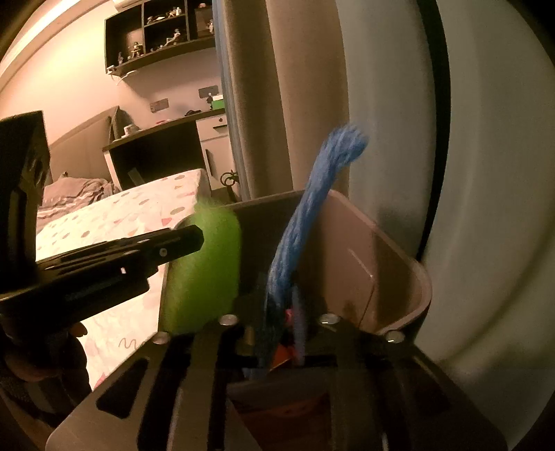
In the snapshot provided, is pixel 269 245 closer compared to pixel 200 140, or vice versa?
pixel 269 245

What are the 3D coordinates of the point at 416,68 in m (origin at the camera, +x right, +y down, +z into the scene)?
(0.110, -0.124, 0.106)

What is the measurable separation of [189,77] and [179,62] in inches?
7.53

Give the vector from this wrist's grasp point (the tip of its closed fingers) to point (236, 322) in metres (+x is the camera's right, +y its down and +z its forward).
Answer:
(-0.017, 0.000, -0.053)

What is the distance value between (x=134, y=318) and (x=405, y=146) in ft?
1.09

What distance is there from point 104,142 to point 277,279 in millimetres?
1969

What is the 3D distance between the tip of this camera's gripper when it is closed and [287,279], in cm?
2.7

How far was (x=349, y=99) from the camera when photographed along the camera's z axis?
20.9 centimetres

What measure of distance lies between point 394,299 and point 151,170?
5.985 ft

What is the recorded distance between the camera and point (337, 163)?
0.382 ft

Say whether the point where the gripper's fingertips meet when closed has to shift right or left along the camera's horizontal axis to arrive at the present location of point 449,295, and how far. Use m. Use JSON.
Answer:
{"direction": "right", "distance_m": 0.127}

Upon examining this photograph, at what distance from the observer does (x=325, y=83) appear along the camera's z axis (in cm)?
23.6

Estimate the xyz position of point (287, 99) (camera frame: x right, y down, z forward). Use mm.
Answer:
(17, -198, 293)

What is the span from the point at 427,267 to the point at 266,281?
157 millimetres

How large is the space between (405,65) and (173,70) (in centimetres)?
202.7

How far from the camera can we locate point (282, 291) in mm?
103

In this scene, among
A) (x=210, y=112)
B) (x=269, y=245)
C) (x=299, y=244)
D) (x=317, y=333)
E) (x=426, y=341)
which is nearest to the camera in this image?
(x=317, y=333)

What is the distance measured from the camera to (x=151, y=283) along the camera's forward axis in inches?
9.35

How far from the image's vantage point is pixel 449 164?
0.12 meters

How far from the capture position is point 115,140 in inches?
48.22

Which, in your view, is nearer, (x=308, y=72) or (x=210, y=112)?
(x=308, y=72)

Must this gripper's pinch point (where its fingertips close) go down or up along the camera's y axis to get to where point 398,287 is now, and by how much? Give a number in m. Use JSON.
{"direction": "down", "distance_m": 0.028}

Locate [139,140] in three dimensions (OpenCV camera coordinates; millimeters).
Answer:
(-1076, -680, 1344)

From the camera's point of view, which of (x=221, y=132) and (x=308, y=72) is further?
(x=221, y=132)

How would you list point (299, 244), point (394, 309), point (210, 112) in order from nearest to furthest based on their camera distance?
point (299, 244), point (394, 309), point (210, 112)

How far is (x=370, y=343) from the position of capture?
0.07 m

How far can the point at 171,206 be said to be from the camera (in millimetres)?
421
